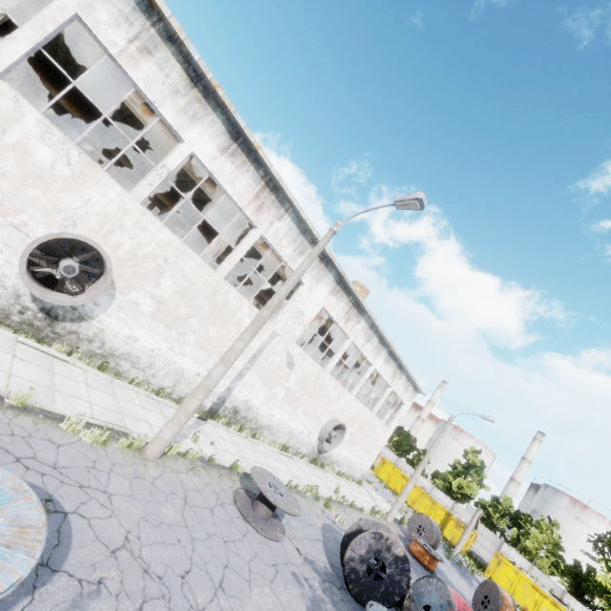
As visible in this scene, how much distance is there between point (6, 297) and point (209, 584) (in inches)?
371

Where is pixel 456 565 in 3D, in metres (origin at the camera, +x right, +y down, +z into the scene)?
(12.29, 21.13, 24.81)

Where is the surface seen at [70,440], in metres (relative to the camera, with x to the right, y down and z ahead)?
(-5.24, 3.01, 6.81)

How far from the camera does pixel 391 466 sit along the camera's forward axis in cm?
3897

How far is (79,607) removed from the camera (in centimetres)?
414

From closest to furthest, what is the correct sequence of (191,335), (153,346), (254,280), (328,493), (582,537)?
(153,346) < (191,335) < (328,493) < (254,280) < (582,537)

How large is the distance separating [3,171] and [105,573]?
977 cm

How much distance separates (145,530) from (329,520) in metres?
10.2

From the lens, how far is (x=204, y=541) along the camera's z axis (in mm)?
6953

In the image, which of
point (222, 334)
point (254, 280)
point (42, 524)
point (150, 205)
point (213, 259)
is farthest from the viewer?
point (254, 280)

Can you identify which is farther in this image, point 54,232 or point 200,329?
point 200,329

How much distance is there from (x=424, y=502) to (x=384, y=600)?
31.5 m

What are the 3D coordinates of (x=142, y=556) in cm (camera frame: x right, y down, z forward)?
(-294, 452, 551)

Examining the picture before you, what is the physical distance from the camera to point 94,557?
488cm

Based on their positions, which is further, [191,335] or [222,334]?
[222,334]

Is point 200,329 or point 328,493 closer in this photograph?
point 200,329

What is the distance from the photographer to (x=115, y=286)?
10570 millimetres

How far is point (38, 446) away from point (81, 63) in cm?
2035

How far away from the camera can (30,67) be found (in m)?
17.9

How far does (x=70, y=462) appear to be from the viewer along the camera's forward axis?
625 cm

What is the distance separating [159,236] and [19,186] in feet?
12.3

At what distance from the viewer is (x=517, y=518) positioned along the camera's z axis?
127 feet

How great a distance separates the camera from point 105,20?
8430 mm
